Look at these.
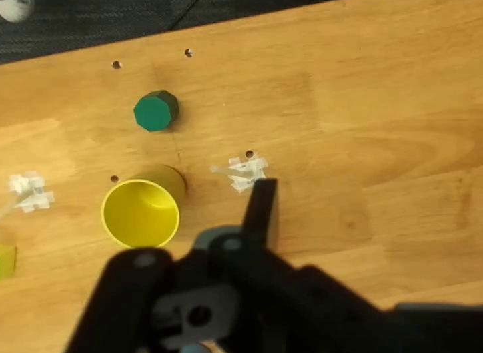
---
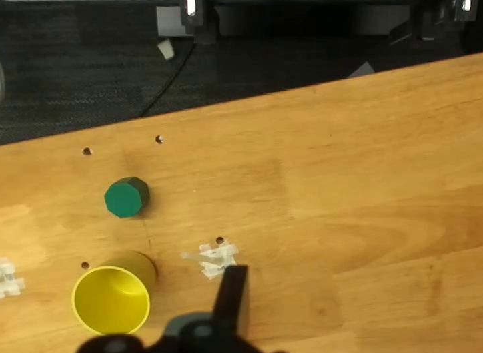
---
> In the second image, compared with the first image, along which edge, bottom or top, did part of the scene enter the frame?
top
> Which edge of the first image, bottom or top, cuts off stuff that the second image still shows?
top
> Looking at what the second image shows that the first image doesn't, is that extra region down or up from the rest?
up
